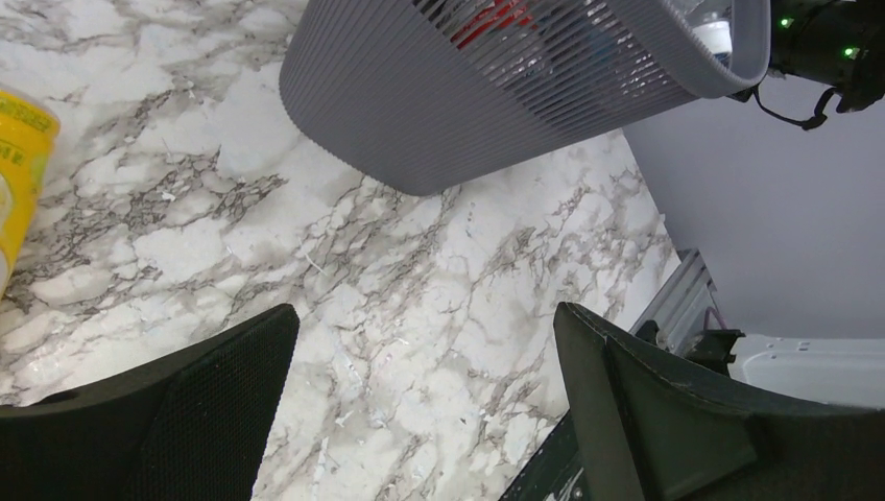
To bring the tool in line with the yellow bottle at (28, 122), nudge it left.
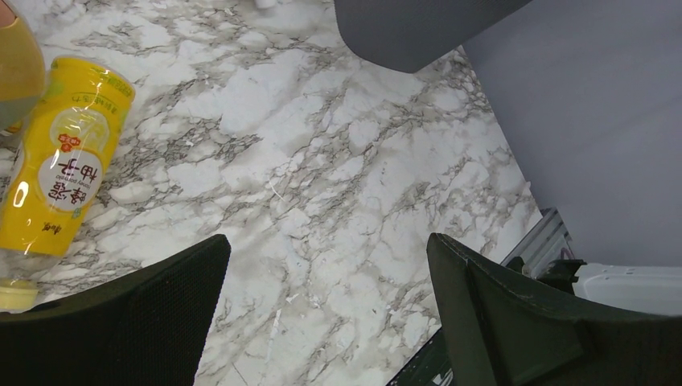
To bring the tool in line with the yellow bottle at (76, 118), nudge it left.
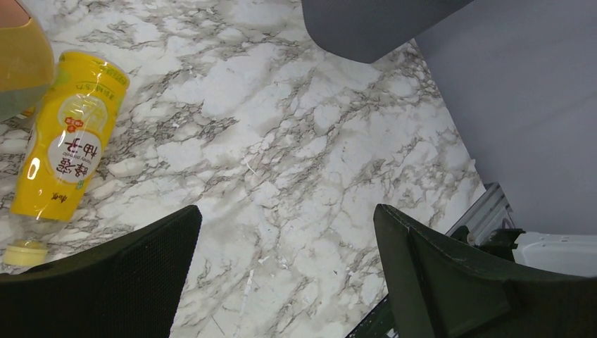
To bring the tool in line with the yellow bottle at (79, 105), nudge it left.
